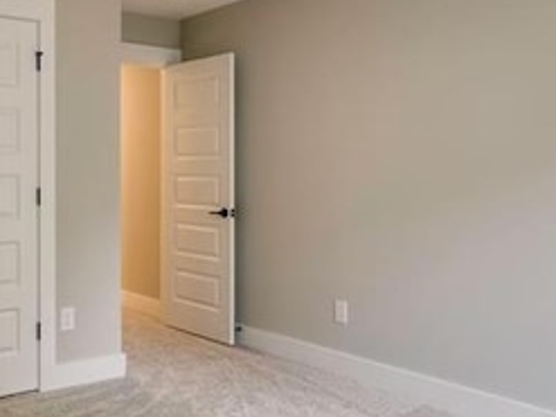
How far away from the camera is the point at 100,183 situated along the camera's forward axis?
386 cm

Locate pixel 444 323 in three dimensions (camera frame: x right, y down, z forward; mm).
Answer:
(852, 594, 3780)

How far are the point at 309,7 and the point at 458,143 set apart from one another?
1.36 meters

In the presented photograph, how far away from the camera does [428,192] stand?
12.5 feet

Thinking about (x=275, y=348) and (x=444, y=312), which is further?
(x=275, y=348)

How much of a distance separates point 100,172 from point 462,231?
6.65ft

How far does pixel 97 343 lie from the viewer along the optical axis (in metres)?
3.89

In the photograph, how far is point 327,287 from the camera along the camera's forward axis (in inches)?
171

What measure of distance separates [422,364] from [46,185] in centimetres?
229

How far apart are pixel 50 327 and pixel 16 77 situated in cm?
141

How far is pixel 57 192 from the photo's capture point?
12.0ft

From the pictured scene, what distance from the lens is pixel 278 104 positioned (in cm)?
458

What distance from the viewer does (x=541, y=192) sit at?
3.39m

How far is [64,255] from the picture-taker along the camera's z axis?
373cm

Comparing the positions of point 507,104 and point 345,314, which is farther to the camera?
point 345,314

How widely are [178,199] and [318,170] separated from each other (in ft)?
4.22

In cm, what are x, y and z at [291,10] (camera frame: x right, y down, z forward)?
(7, -133, 444)

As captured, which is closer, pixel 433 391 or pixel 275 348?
pixel 433 391

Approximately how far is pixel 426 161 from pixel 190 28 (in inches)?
92.3

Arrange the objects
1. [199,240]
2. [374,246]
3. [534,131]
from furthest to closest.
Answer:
[199,240]
[374,246]
[534,131]

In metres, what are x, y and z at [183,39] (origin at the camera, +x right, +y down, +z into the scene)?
(-0.77, -1.37, 5.25)

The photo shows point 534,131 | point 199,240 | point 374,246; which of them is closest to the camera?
point 534,131

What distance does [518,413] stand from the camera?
350 cm
